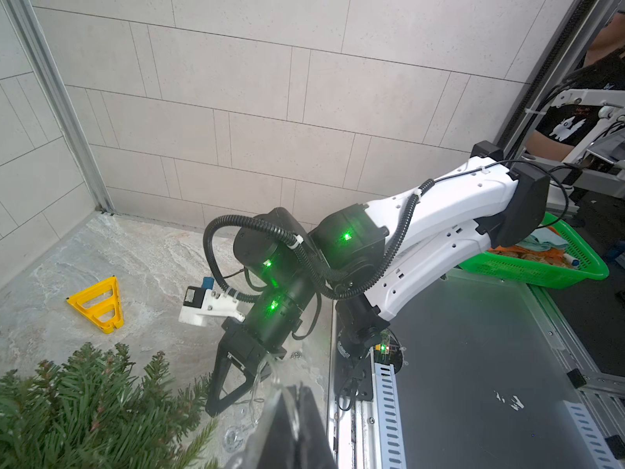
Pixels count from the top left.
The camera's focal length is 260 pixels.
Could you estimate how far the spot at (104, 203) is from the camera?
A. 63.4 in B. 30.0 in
B. 30.0 in
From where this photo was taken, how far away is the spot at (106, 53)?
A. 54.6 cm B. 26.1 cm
A. 54.6 cm
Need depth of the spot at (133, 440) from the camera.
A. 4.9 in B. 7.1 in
B. 7.1 in
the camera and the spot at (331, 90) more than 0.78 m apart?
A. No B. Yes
A. No
